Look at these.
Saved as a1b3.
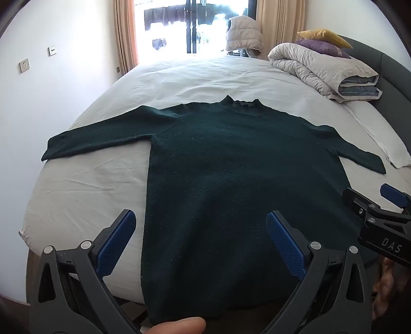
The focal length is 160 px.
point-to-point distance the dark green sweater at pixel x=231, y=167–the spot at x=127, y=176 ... 19.9 centimetres
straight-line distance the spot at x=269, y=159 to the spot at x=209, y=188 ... 15.0 centimetres
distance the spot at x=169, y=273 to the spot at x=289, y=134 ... 41.8 centimetres
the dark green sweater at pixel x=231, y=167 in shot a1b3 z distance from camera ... 29.6 centimetres
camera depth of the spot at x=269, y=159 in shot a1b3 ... 31.6 centimetres
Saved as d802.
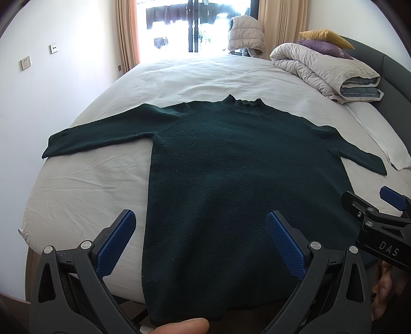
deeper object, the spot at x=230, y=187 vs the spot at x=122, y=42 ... the spot at x=122, y=42
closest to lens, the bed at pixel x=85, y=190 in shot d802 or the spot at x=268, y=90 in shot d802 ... the bed at pixel x=85, y=190 in shot d802
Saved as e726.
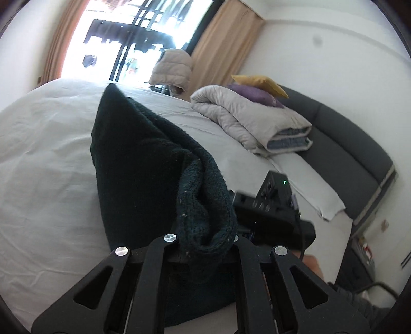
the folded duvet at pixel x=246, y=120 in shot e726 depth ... 98.4 centimetres
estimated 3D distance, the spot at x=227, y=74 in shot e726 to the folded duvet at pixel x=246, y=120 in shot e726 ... 190.5 centimetres
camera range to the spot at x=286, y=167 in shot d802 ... 29.7 centimetres
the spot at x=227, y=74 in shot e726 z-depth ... 238.7 centimetres
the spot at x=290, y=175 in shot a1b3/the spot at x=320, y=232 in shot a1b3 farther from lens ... the spot at x=290, y=175 in shot a1b3
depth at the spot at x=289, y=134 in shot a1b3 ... 38.2 centimetres
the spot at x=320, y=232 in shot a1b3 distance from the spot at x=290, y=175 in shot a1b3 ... 13.0 centimetres
